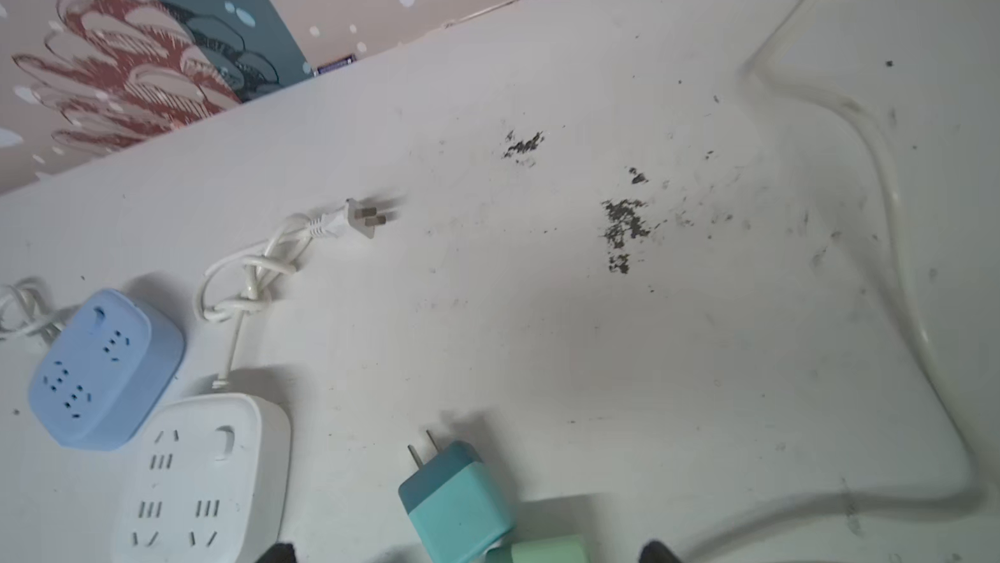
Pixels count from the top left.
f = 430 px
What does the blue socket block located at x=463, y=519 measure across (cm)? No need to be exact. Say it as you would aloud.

four centimetres

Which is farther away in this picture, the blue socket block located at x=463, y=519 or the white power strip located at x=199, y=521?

the white power strip

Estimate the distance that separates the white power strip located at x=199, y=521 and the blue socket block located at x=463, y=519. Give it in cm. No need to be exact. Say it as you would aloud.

fifteen centimetres

